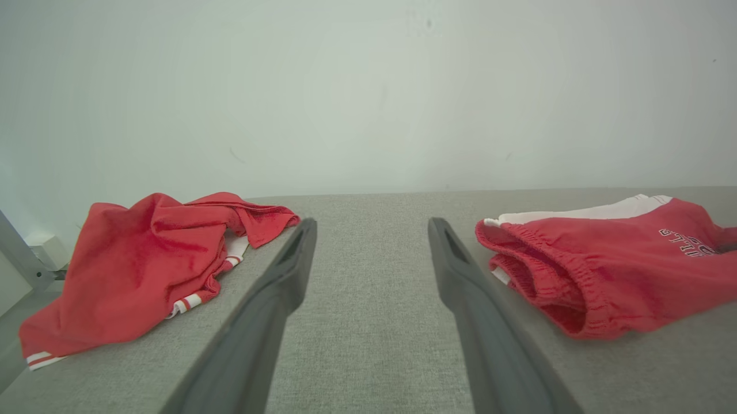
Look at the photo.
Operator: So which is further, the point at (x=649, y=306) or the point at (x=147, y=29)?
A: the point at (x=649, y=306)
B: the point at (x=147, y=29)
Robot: B
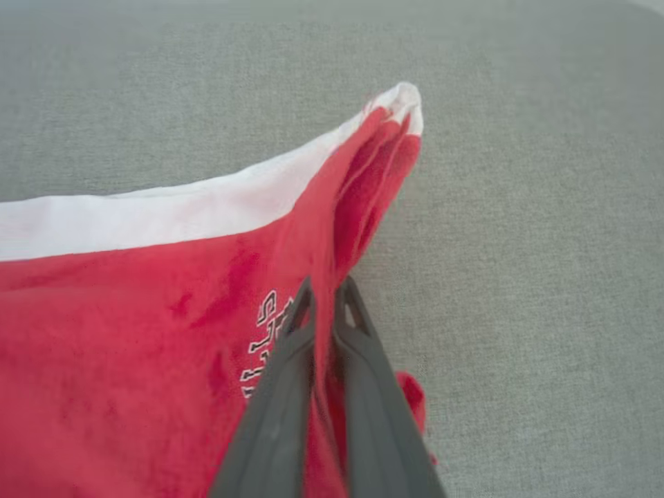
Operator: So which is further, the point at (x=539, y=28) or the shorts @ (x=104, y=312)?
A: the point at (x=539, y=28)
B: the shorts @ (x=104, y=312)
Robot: A
